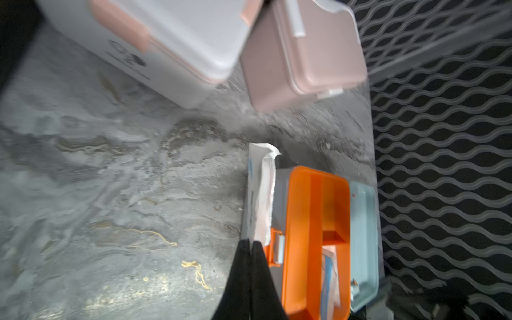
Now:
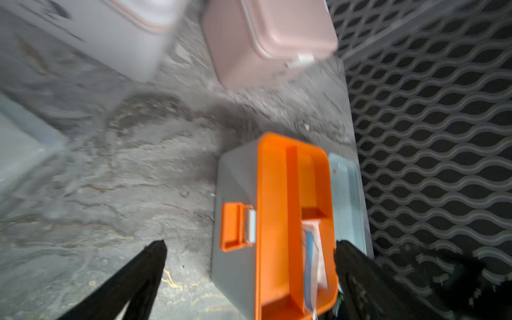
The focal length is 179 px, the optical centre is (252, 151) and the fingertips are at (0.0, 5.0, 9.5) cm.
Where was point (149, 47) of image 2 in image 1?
[204, 90]
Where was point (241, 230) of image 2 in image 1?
[271, 252]
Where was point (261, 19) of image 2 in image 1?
[299, 64]
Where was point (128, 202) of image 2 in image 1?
[174, 213]
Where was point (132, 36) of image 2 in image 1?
[193, 83]
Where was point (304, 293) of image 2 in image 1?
[321, 310]
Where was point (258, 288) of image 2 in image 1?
[283, 301]
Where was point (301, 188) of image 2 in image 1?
[322, 213]
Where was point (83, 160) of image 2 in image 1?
[142, 177]
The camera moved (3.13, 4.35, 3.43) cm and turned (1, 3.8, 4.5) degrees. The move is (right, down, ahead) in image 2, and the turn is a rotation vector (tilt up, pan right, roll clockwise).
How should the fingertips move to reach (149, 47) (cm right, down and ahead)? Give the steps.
Match in image 1: (204, 90)
Lens distortion: small
Corrected for the turn = (204, 90) rotated by (-1, -3.8, -4.5) degrees = (187, 97)
Parallax in y = 97 - 47 = 50 px
Pixels from centre = 97 - 151 = -54 px
Depth = (focal length * move down - pixels from centre * move ahead) / parallax = (179 * 4.35 - (-54) * 3.43) / 50 = (778.65 - (-185.22)) / 50 = 963.87 / 50 = 19.3 cm
Right of the camera ≈ -11.1 cm
Down from the camera ≈ -10.6 cm
From the fingertips = (right, down, depth) - fingertips = (-11.1, -10.6, 19.3) - (0.0, 5.0, 9.5) = (-11.1, -15.6, 9.8) cm
Would closing now pinch that exact spot? no
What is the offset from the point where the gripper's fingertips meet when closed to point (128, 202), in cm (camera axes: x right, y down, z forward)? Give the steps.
Match in image 1: (174, 213)
Lens distortion: small
Corrected for the turn = (174, 213) rotated by (-1, -3.8, -4.5) degrees = (164, 225)
Parallax in x = 164 - 128 = 36 px
Pixels from centre = 164 - 252 = -88 px
Depth = (focal length * move right - pixels from centre * move ahead) / parallax = (179 * 3.13 - (-88) * 3.43) / 36 = (560.27 - (-301.84)) / 36 = 862.11 / 36 = 23.9 cm
Right of the camera ≈ -16.4 cm
Down from the camera ≈ 6.3 cm
From the fingertips = (right, down, depth) - fingertips = (-16.4, 6.3, 23.9) - (0.0, 5.0, 9.5) = (-16.4, 1.3, 14.4) cm
Would closing now pinch that exact spot? no
